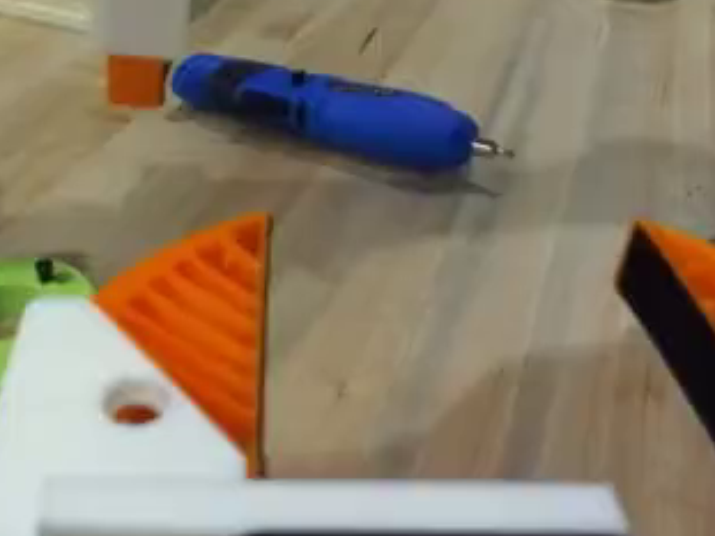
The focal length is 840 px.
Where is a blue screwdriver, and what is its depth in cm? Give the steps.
Pixel: (396, 127)
Opposite edges: (335, 149), (349, 81)
Span in the image = sqrt((349 - 335)^2 + (149 - 81)^2) = 69 px
Physical span ≈ 4.3 cm
Depth = focal length * physical span / span in the image = 840 * 4.3 / 69 = 52.3 cm
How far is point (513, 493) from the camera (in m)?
0.107
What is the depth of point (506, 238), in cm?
47.1
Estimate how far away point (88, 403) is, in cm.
13.6
